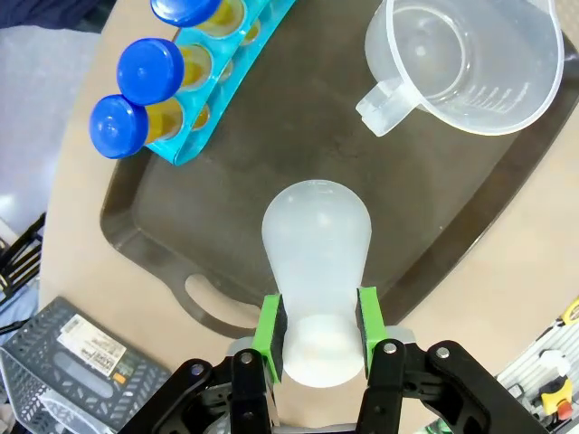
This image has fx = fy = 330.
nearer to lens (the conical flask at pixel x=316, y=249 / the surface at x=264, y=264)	the conical flask at pixel x=316, y=249
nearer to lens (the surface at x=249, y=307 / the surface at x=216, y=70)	the surface at x=216, y=70
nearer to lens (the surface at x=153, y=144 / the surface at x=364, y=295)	the surface at x=364, y=295
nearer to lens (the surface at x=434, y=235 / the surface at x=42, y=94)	the surface at x=434, y=235
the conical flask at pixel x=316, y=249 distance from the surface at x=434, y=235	147 mm
